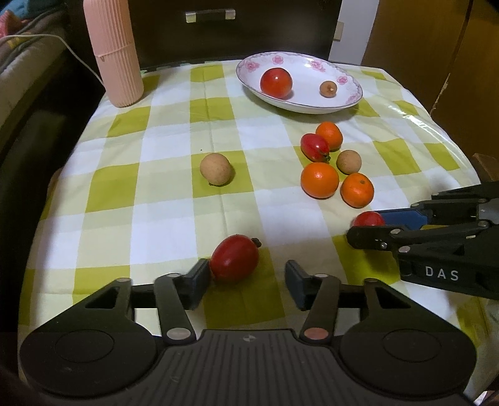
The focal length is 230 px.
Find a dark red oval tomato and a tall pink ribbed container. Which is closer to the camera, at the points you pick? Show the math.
Dark red oval tomato: pixel (234, 263), depth ~ 15.0 cm
Tall pink ribbed container: pixel (114, 52), depth ~ 21.1 cm
Compare the depths: 15.0 < 21.1
Closer: dark red oval tomato
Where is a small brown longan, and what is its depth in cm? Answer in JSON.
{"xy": [327, 89], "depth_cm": 28.9}
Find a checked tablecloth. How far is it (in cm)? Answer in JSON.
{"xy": [155, 203], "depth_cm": 20.0}
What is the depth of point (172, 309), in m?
0.075
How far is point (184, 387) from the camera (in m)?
0.040
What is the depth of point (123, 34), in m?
0.202
